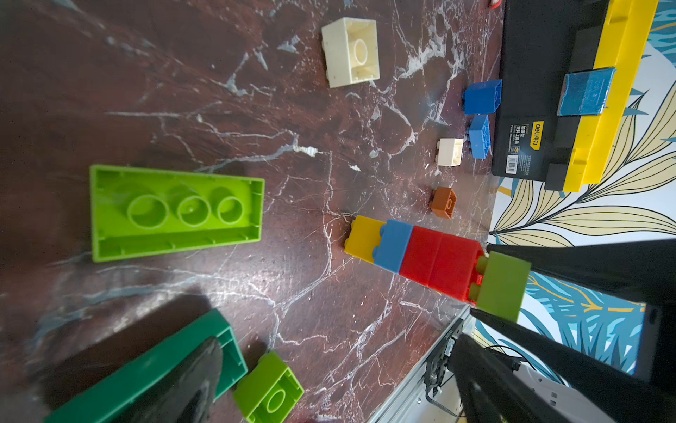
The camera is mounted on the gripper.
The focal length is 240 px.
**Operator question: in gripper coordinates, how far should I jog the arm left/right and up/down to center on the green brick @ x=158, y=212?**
left by 0.074 meters and up by 0.044 meters

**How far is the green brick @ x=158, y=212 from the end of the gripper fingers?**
~0.089 meters

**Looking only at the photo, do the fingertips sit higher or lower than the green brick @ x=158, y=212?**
lower

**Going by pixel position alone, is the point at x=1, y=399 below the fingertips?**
yes

